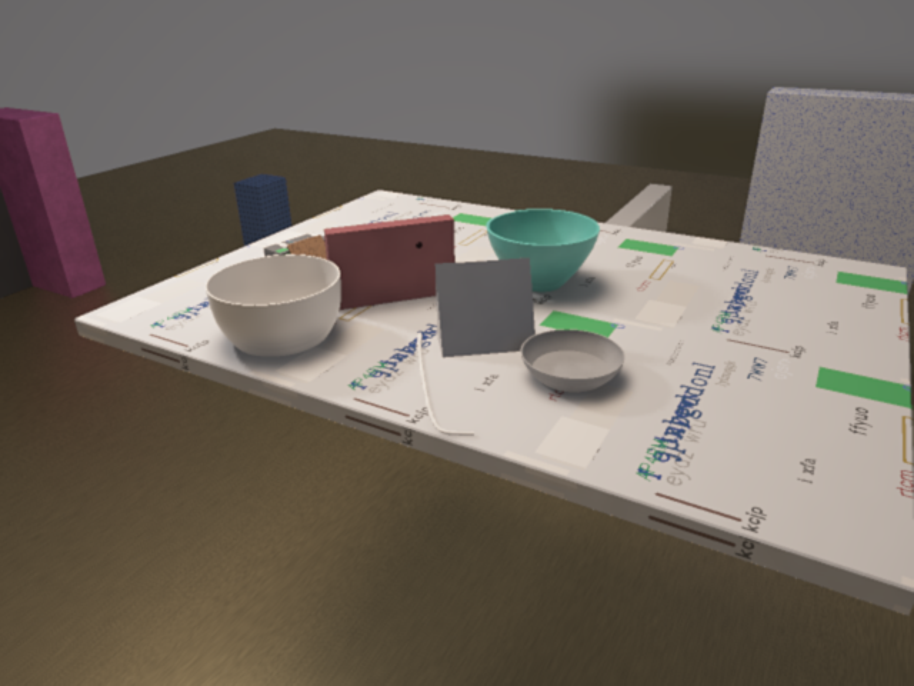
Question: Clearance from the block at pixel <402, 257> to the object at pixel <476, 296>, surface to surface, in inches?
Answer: 5.4 inches

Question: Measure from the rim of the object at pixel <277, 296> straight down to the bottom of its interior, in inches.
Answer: 3.1 inches

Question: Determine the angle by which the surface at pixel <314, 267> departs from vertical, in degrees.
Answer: 2 degrees

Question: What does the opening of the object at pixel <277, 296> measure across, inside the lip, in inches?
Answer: 6.9 inches

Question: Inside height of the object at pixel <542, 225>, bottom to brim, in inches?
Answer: 3.6 inches

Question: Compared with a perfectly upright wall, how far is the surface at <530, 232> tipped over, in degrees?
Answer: 25 degrees

